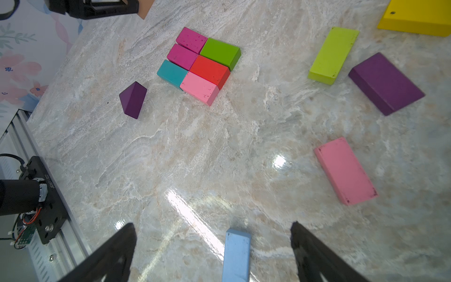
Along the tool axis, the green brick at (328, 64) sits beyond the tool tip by 145 millimeters.
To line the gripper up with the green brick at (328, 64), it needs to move 132 millimeters to the right.
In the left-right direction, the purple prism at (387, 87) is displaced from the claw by 178 millimeters to the right.
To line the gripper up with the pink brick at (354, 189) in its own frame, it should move 137 millimeters to the right and 22 millimeters down.
